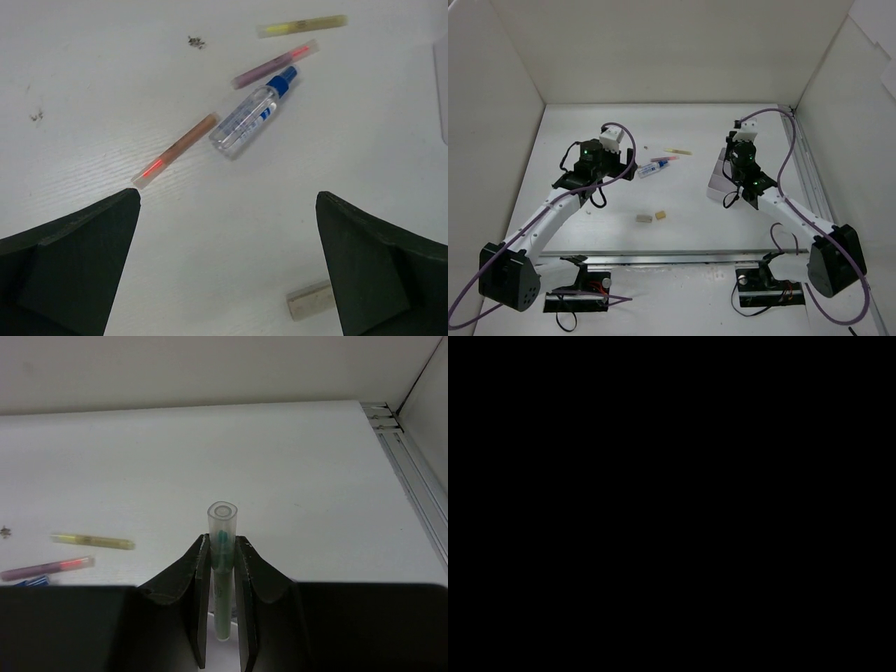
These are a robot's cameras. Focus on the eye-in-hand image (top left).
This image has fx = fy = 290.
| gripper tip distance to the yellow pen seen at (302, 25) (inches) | 11.6 |
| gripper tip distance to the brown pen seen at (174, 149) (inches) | 7.2 |
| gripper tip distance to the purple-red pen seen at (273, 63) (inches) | 9.6 |
